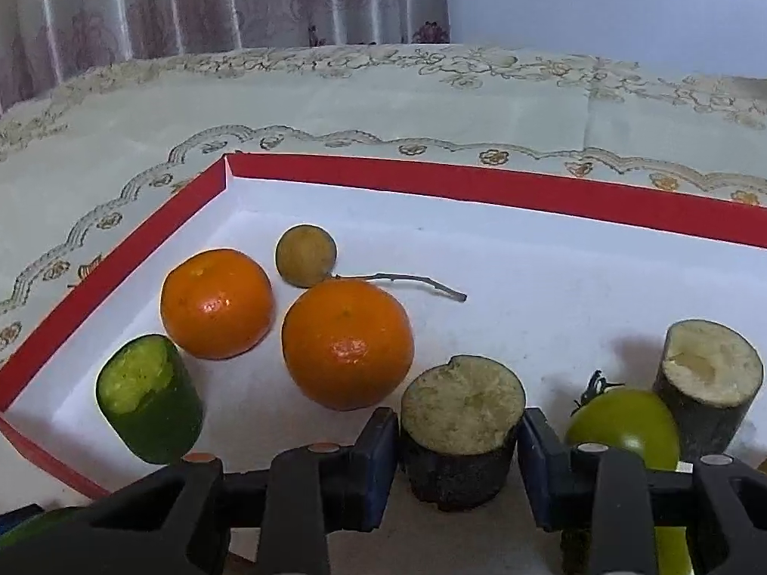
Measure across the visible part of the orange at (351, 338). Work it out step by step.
Real size ≈ 4.3 cm
Edges: (301, 389), (393, 297)
Size in the image = √((393 - 301)² + (389 - 297)²) = 130 px
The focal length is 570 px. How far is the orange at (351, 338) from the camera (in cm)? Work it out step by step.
Depth = focal length · real size / size in the image = 570 · 4.3 / 130 = 18.9 cm
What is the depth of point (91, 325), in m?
0.205
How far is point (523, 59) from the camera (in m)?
0.518
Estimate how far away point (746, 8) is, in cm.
83.7
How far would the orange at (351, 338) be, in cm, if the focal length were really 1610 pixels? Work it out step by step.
Depth = focal length · real size / size in the image = 1610 · 4.3 / 130 = 53.3 cm
